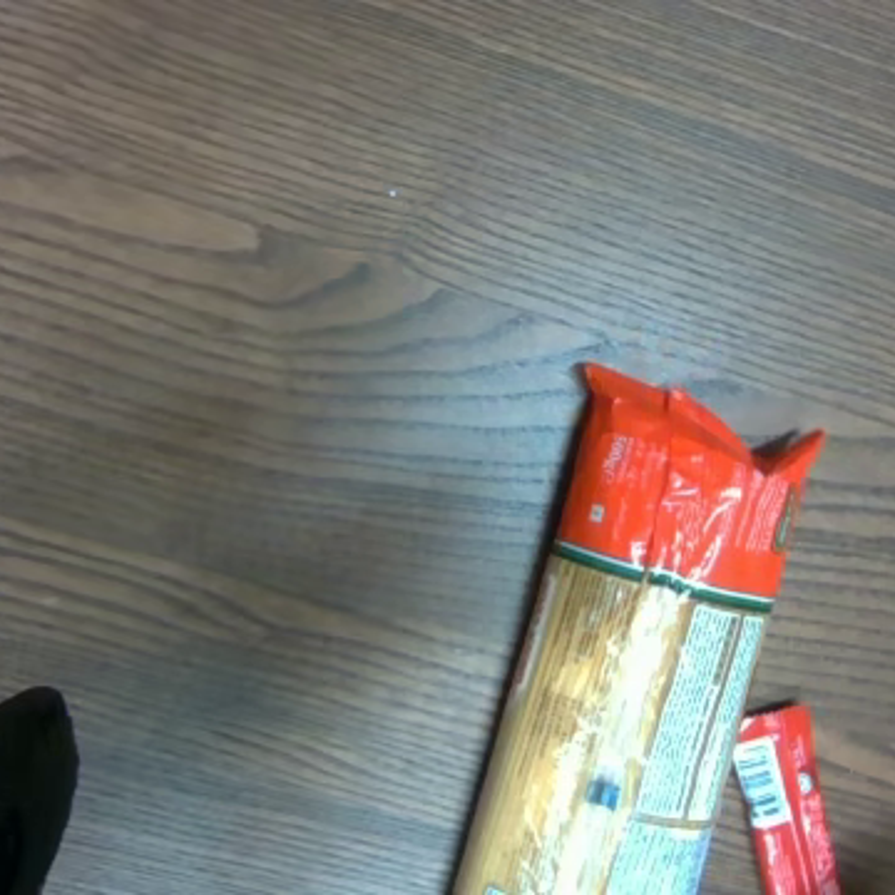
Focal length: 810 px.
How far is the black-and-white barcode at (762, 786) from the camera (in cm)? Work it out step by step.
Physical span ≈ 3.5 cm
Opposite edges: (750, 741), (773, 825)
Span in pixels = √((773 - 750)² + (825 - 741)²) = 87 px
Depth = focal length × physical span / span in pixels = 810 × 3.5 / 87 = 32.6 cm
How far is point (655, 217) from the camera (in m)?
0.309
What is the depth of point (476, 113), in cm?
29.9
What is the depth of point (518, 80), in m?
0.301
